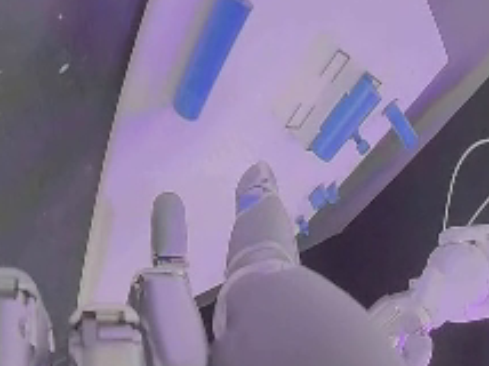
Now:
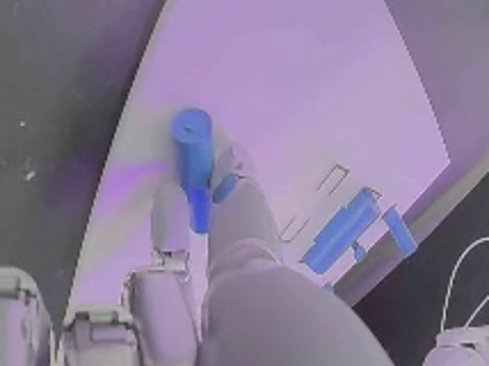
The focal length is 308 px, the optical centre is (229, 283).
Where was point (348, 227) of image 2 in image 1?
[351, 113]
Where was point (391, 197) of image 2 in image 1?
[393, 90]
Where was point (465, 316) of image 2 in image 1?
[467, 215]
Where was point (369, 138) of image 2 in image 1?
[365, 32]
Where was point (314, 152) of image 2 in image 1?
[313, 45]
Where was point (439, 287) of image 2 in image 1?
[443, 188]
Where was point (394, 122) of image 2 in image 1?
[389, 17]
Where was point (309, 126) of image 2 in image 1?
[308, 22]
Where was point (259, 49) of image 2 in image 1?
out of view
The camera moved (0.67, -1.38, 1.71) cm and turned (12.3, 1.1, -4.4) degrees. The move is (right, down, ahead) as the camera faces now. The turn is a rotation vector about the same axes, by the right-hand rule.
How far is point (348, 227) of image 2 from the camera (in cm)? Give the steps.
In image 1: (351, 113)
Lens distortion: too large to triangulate
Depth by eye ≈ 19.4 cm
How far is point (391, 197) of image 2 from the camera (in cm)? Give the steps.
In image 1: (393, 90)
Lens distortion: too large to triangulate
Depth by eye ≈ 28.4 cm
